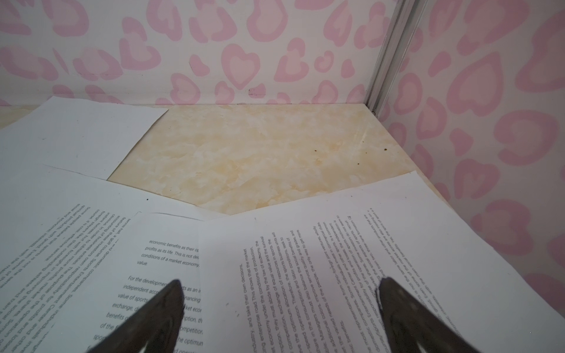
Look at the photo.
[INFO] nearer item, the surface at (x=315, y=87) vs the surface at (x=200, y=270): surface at (x=200, y=270)
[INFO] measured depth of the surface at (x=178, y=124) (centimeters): 32.9
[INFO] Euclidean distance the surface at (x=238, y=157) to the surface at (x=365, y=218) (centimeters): 18.3
